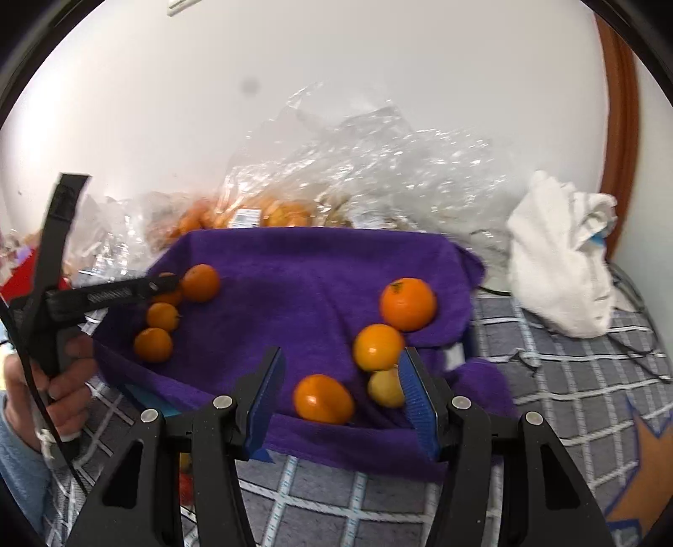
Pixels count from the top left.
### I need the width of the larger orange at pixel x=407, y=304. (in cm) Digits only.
4.5

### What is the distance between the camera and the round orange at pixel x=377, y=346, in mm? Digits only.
163

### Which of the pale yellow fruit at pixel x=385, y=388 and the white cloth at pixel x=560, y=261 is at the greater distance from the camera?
white cloth

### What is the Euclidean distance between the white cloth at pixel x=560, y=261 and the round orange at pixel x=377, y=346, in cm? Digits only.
17.8

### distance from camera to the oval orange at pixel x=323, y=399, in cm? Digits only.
13.6

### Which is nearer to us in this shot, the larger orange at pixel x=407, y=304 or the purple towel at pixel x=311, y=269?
larger orange

